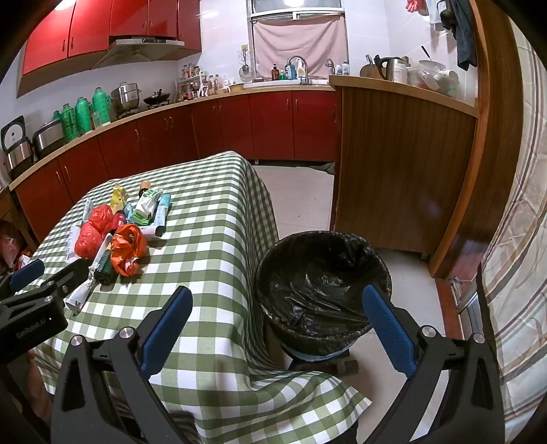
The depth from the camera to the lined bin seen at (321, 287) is 15.3 inches.
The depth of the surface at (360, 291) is 13.8 inches.
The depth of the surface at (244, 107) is 65.4 inches.
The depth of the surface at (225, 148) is 77.7 inches.
